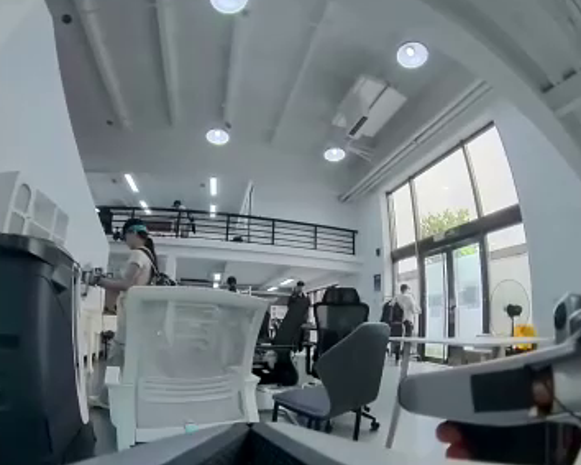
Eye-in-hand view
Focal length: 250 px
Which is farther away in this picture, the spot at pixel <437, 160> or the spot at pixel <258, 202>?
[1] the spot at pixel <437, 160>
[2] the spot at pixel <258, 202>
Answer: 2
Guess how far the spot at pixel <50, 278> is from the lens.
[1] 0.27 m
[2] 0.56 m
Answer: 2
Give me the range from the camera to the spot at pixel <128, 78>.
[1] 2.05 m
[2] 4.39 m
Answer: 2
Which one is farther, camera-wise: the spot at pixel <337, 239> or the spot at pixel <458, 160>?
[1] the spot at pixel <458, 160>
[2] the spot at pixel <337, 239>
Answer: 2
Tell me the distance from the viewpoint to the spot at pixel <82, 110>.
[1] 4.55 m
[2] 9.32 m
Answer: 1
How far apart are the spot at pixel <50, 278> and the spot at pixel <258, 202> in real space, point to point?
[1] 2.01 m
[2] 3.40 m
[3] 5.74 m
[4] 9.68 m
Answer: 3
